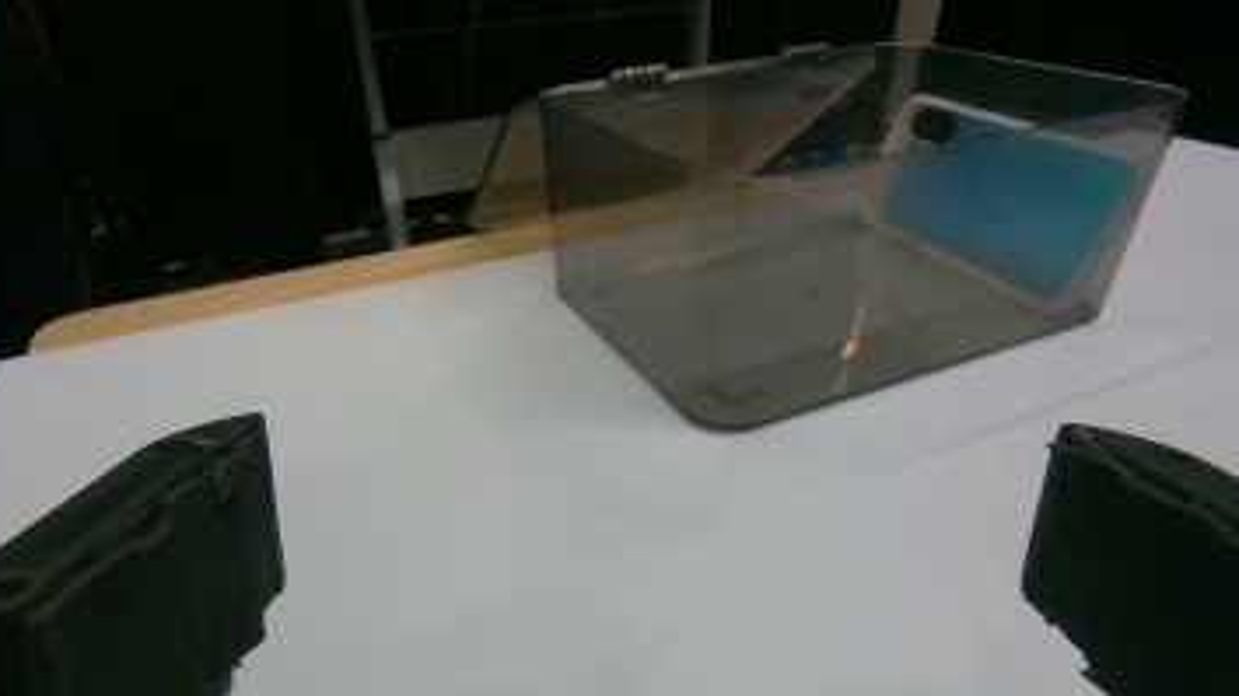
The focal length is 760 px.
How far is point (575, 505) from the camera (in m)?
0.263
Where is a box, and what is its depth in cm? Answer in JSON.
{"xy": [845, 215], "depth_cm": 25.6}
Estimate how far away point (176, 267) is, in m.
1.811
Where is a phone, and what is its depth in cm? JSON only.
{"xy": [1006, 194], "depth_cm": 28.3}
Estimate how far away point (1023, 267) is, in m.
0.311
